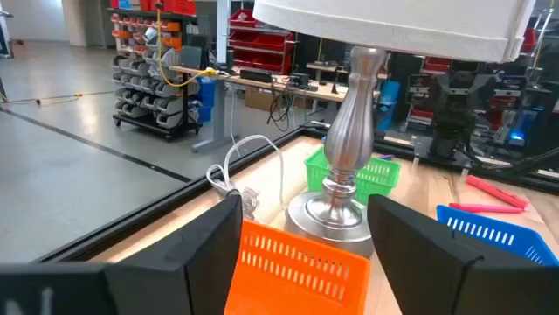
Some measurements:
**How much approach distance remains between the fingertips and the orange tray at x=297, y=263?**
roughly 14.4 centimeters

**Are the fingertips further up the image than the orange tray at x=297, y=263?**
yes

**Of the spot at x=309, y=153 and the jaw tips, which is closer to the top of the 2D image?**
the spot at x=309, y=153

